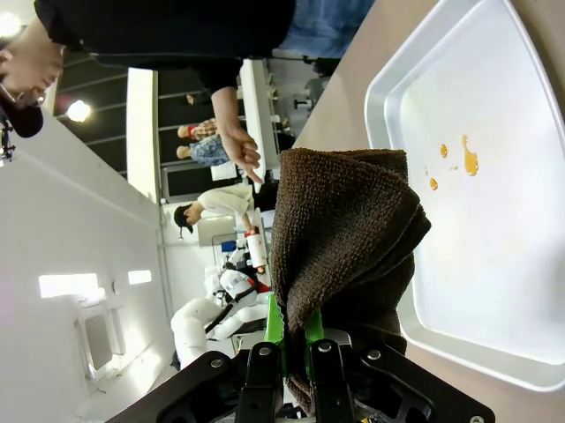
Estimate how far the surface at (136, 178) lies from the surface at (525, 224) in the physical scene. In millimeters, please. Looks like 5567 millimeters.
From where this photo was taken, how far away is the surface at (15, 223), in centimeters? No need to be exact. It's about 168 centimeters away.
